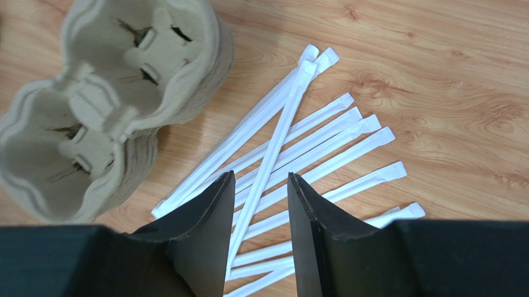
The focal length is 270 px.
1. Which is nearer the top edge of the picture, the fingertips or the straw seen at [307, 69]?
The straw seen at [307, 69]
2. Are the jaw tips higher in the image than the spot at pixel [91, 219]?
Yes
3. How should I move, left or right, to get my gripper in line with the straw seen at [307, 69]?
Right
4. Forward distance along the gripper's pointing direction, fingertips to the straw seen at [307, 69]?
About 13 cm
